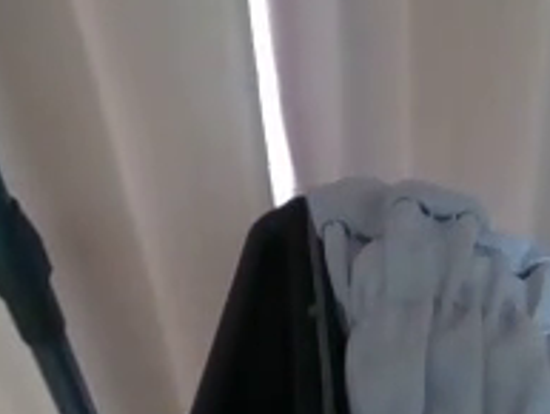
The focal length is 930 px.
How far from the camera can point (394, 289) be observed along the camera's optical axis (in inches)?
3.91

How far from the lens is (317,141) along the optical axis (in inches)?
26.32

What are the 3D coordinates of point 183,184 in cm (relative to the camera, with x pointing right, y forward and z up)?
(-7.0, 71.9, 1.7)

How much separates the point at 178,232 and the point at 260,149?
0.128 m

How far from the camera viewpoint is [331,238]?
0.360 feet

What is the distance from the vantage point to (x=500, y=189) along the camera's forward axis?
29.92 inches

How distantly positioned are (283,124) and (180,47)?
9.0cm

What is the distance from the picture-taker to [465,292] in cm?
10.0

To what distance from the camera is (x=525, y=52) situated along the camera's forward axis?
0.661 meters

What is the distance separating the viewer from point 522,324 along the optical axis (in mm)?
98

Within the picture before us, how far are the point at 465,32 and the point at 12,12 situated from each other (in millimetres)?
305

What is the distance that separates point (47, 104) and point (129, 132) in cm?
6.9

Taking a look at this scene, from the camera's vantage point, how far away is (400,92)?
0.703m

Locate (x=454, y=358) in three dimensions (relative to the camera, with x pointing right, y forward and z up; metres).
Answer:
(0.018, 0.093, -0.015)

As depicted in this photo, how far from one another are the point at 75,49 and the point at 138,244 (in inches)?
7.79

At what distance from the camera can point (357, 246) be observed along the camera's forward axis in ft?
0.363

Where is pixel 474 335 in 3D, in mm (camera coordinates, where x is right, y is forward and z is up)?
(20, 95, -13)
